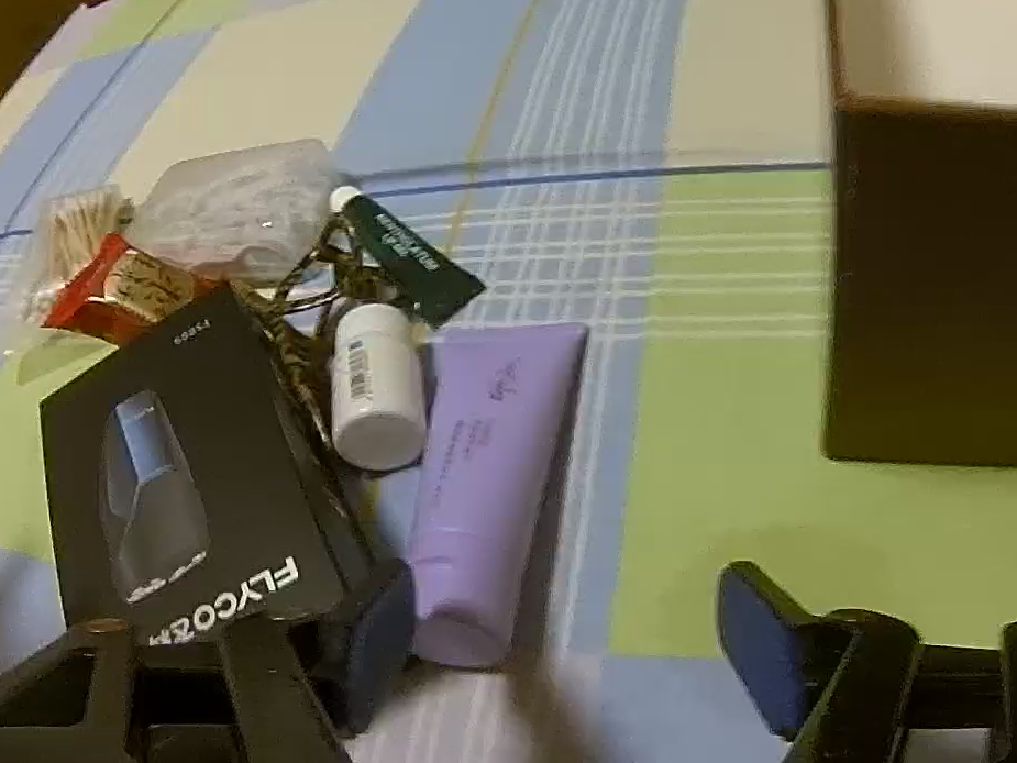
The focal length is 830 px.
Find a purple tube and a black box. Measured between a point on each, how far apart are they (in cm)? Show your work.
Purple tube: pixel (501, 380), depth ≈ 23.4 cm
Black box: pixel (196, 505), depth ≈ 19.2 cm
Gap in the image plane ≈ 8.1 cm
Depth gap = 23.4 − 19.2 = 4.2 cm
Straight-line distance = √(gap in the image plane² + depth gap²) = √(8.1² + 4.2²) = 9.1 cm
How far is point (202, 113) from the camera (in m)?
0.390
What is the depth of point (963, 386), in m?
0.171
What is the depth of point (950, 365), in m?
0.165
